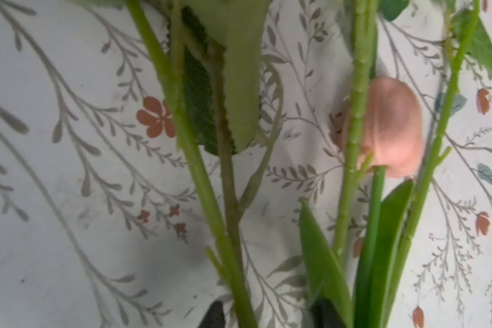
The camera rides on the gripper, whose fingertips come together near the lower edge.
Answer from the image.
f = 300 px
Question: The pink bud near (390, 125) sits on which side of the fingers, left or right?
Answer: Right.

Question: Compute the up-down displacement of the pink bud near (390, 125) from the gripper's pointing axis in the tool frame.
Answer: 1.7 inches up.

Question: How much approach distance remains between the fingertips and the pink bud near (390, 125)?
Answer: 1.8 inches.

